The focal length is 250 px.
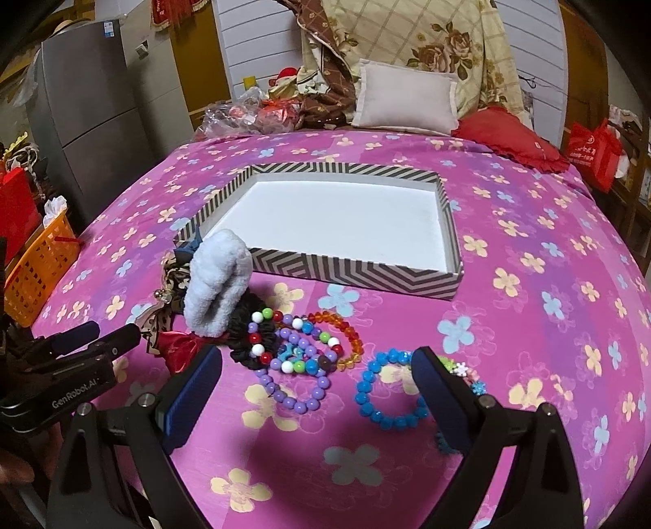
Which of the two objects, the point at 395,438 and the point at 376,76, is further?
the point at 376,76

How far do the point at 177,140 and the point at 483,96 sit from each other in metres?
1.813

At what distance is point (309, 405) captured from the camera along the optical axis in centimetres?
16.6

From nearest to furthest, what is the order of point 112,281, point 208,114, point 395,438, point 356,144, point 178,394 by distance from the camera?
point 178,394 < point 395,438 < point 112,281 < point 356,144 < point 208,114

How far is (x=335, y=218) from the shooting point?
327 mm

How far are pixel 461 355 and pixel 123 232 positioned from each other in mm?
618

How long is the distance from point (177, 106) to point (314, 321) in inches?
67.84

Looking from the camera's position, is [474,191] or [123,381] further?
[474,191]

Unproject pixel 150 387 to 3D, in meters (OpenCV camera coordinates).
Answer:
(-0.159, 0.106, 0.187)

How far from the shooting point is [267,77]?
939mm

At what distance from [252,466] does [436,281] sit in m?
0.215

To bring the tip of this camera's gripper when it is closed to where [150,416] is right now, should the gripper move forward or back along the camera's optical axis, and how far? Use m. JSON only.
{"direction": "back", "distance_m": 0.069}

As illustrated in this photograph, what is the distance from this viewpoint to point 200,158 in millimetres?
658

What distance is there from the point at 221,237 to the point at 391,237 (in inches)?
7.80

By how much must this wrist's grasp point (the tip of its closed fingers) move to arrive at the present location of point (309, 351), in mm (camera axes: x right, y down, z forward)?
(-5, 21, 59)

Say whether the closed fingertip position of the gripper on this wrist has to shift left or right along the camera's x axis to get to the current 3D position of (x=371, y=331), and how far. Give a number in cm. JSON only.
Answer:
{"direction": "right", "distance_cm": 4.8}

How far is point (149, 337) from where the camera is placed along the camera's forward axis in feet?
0.687

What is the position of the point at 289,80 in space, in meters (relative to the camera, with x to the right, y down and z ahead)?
(-0.110, -0.872, 0.841)

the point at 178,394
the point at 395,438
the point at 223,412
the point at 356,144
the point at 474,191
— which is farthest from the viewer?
the point at 356,144

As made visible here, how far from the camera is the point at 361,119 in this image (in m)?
0.797

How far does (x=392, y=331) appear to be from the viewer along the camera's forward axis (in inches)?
8.11

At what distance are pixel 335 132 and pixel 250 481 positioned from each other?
0.802 metres

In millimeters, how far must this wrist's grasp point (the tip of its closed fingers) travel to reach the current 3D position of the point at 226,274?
86

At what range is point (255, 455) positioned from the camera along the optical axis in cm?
14.6

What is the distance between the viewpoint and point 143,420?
0.056m

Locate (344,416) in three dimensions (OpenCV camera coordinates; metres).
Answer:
(0.022, 0.101, 0.162)

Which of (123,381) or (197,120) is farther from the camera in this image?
(197,120)
